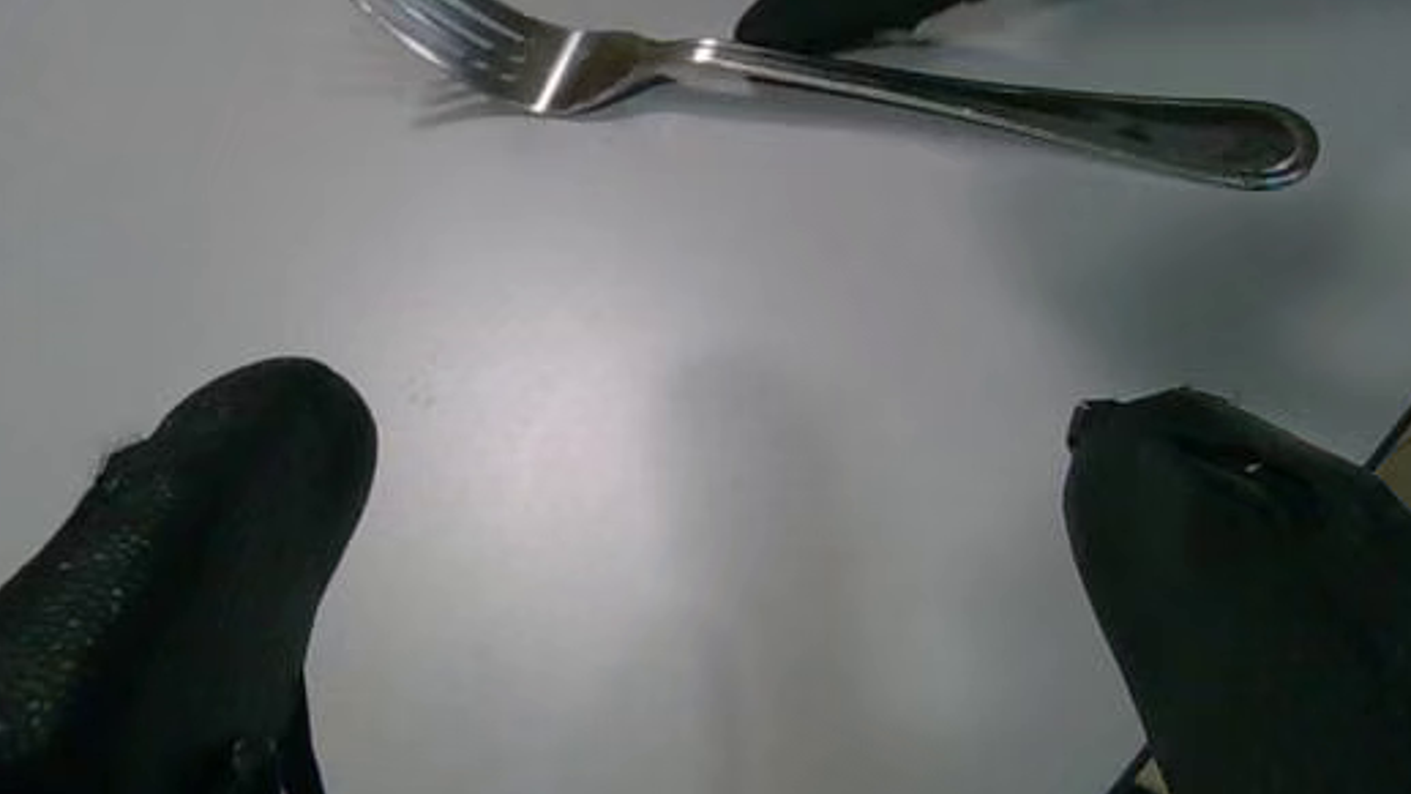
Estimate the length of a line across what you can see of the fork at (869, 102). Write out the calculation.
Actual size ~ 20.3 cm
Edge pixels: (361, 11), (1298, 180)
Size in pixels = sqrt((1298 - 361)**2 + (180 - 11)**2) = 952 px
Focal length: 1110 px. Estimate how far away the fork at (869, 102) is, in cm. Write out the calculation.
Depth = focal length * actual size / size in pixels = 1110 * 20.3 / 952 = 23.7 cm
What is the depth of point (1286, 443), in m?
0.08
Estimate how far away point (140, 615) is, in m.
0.06
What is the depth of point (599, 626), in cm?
17.6
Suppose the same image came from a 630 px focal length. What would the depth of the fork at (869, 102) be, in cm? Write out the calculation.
Depth = focal length * actual size / size in pixels = 630 * 20.3 / 952 = 13.4 cm
